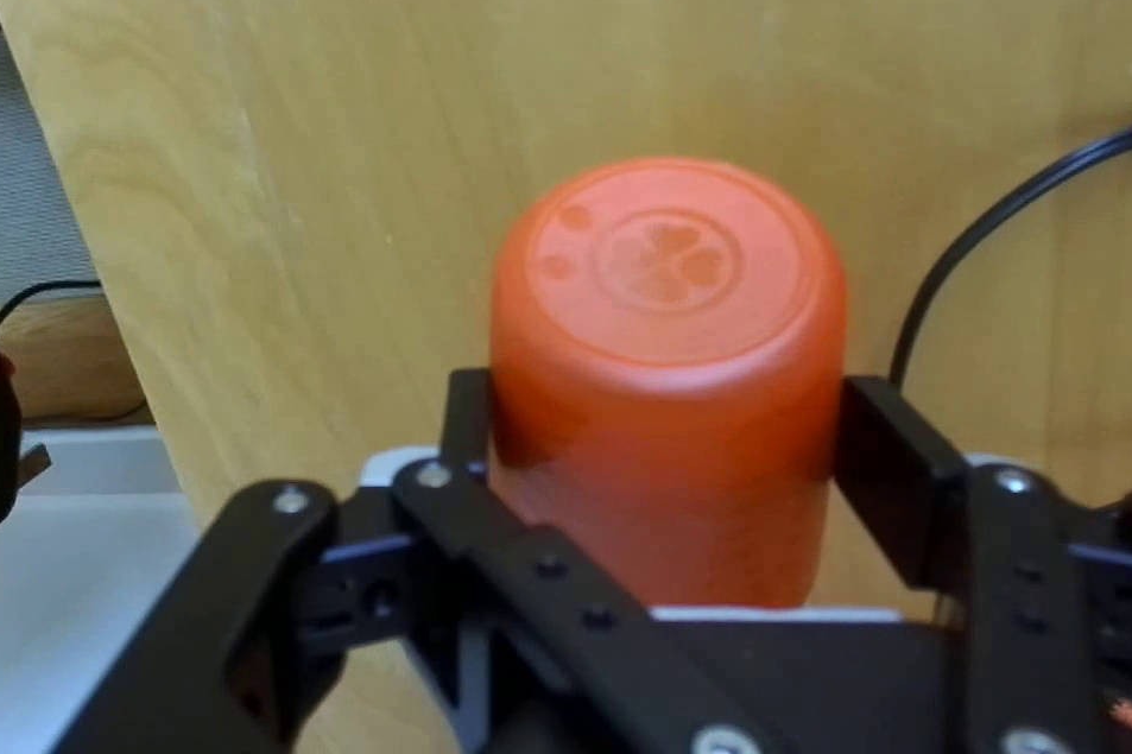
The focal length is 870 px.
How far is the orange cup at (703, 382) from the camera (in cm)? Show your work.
Real size ≈ 5.5 cm
Edges: (493, 378), (839, 385)
Size in pixels = √((839 − 493)² + (385 − 378)²) = 346 px
Distance from the camera = focal length × real size / size in pixels = 870 × 5.5 / 346 = 13.8 cm
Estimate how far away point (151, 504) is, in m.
1.132
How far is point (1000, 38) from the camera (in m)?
0.192
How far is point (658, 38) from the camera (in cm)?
20.8
